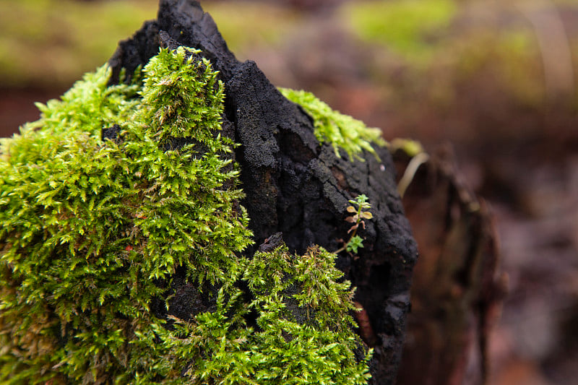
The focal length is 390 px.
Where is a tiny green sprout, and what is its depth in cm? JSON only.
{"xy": [356, 222], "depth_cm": 8.6}
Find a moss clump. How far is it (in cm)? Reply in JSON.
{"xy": [337, 126], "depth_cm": 9.9}
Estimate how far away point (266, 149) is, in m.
0.084
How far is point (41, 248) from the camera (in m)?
0.074
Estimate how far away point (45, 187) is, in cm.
7.6
